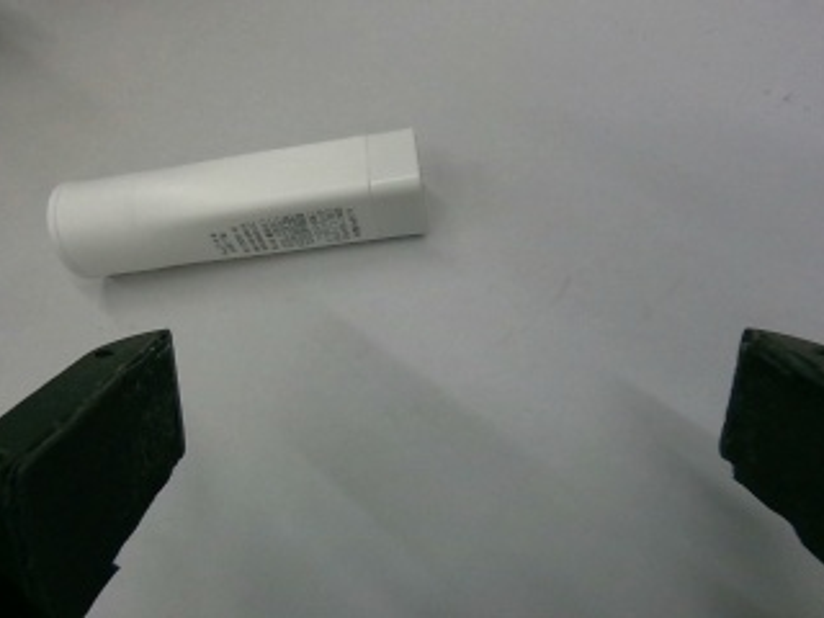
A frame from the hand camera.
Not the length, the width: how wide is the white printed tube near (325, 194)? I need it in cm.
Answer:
I'd put it at 2.3 centimeters.
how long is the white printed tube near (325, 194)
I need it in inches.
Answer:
My estimate is 3.5 inches.
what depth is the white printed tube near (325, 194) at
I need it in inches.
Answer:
Roughly 5.0 inches from the viewpoint.
